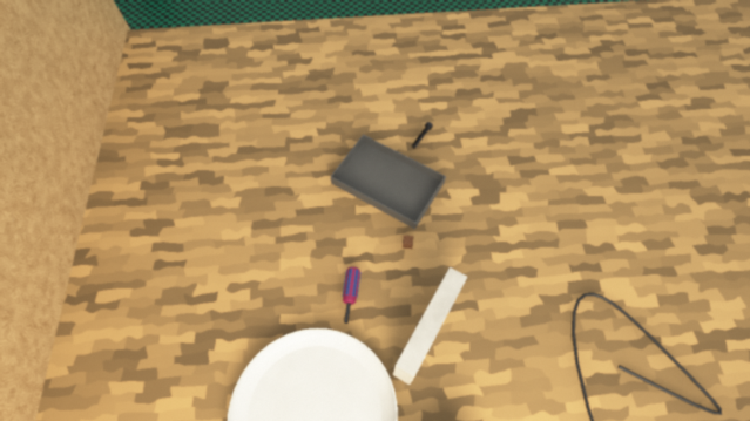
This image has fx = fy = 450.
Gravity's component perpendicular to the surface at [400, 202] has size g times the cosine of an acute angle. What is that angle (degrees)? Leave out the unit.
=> 0
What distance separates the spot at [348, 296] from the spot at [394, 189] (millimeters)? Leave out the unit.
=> 219
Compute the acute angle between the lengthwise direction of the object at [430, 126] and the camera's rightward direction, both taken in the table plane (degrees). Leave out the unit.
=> 57
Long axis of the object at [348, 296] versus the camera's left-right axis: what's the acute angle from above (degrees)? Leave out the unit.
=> 83
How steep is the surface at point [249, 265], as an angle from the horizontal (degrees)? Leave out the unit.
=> 0
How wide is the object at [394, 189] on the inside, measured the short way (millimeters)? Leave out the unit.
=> 106
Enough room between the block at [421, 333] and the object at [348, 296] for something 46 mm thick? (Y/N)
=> Y
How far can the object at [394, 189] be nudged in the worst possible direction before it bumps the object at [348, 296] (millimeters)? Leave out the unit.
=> 115
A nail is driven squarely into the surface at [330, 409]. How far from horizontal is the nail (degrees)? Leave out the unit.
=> 90
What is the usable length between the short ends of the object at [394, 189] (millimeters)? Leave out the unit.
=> 171
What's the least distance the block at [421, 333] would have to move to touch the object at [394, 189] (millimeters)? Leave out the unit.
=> 111
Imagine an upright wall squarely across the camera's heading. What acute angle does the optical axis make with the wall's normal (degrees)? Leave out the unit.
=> 63
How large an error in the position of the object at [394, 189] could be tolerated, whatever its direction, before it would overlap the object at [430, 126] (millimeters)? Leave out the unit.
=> 34
